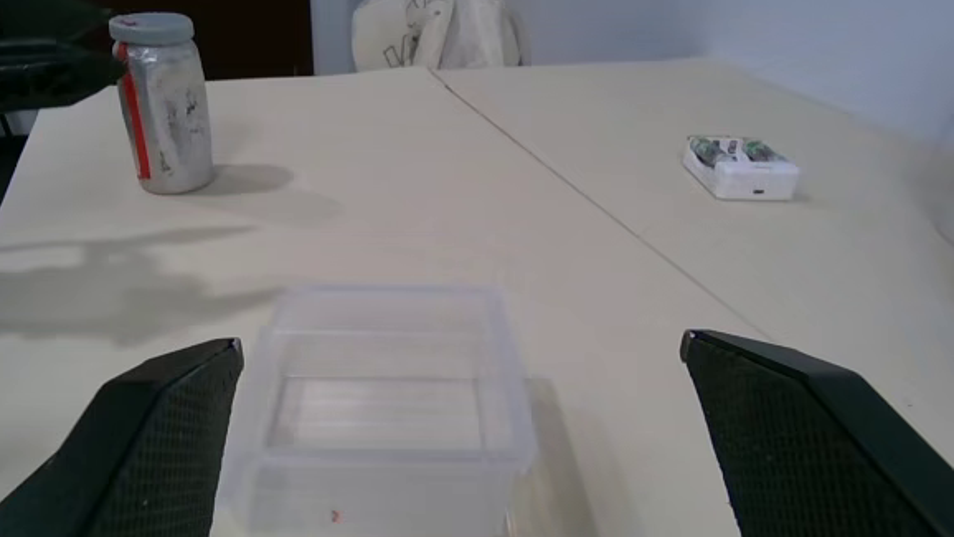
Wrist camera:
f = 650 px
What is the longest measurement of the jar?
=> about 11.6 cm
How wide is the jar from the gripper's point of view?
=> about 5.2 cm
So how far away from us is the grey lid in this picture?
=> about 39.8 cm
